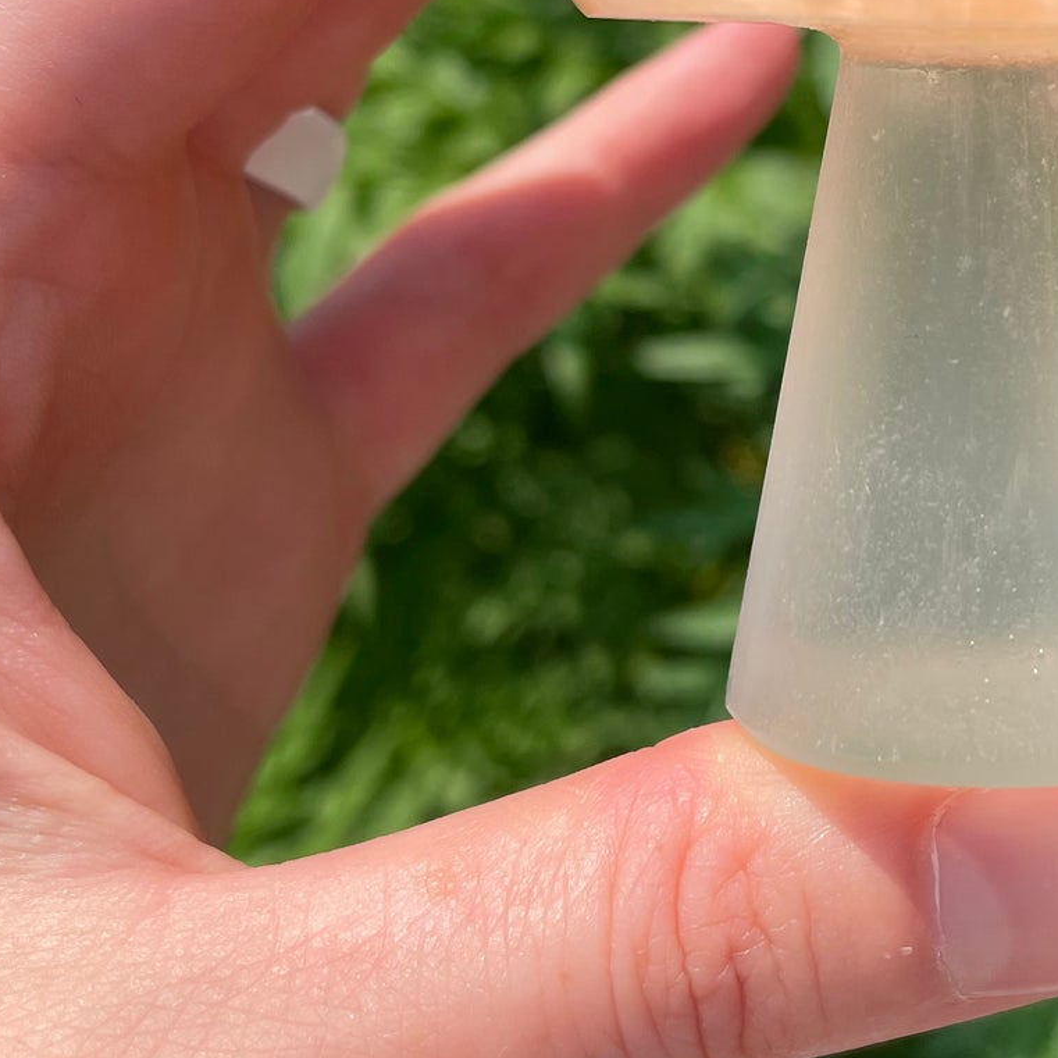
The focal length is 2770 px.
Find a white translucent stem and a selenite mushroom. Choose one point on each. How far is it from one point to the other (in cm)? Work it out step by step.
White translucent stem: at (986, 451), depth ≈ 16.4 cm
Selenite mushroom: at (980, 159), depth ≈ 16.6 cm
Offset in the image plane ≈ 1.7 cm
Depth offset = 16.6 − 16.4 = 0.2 cm
Total distance = √(offset in the image plane² + depth offset²) = √(1.7² + 0.2²) = 1.7 cm
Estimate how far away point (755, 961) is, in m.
0.16
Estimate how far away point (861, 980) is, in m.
0.16
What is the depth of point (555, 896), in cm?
16.1
